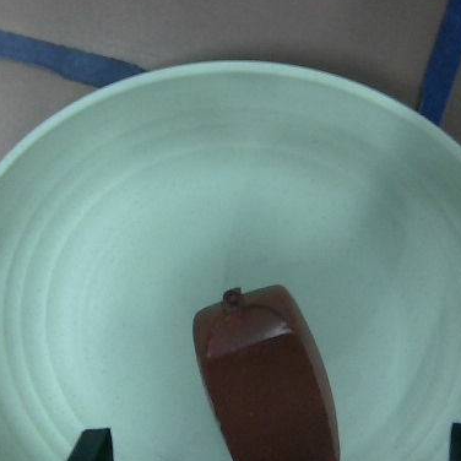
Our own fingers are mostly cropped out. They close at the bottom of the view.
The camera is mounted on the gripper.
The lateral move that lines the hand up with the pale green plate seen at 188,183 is 3 centimeters left.
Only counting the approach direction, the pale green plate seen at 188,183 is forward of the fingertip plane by 4 centimeters.
